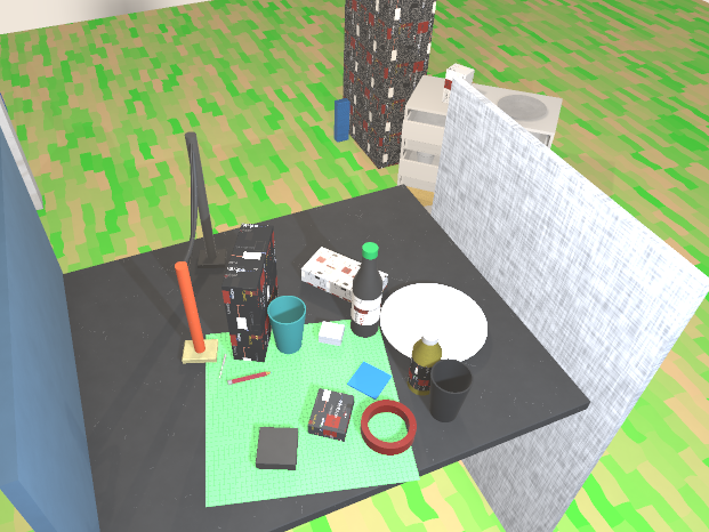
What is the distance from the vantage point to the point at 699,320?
262.6 centimetres

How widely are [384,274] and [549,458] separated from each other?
68.5 cm

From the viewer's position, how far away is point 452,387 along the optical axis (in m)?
1.150

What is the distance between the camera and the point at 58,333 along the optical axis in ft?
3.620

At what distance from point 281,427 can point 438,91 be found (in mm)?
2143

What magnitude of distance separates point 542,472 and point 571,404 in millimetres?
546

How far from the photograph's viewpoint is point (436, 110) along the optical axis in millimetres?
2732

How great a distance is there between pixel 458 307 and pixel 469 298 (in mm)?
34

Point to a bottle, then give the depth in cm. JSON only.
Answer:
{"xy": [424, 362], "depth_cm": 111.1}

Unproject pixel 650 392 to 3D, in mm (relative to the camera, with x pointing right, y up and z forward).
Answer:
(1106, -473, 2356)

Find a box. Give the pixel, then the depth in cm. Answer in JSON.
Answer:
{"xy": [331, 414], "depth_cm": 110.9}

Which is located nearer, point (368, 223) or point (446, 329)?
point (446, 329)

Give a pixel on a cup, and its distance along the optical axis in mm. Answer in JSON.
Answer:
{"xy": [452, 381], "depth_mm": 1142}

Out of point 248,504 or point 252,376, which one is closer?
point 248,504

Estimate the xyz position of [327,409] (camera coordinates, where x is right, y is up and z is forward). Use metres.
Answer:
(-0.051, -0.265, 1.117)

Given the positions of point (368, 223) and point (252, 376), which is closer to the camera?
point (252, 376)

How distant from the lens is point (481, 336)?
4.182 ft

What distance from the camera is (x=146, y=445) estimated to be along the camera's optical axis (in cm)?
107.8

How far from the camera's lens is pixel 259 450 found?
105.9 centimetres

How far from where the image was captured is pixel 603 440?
4.505ft
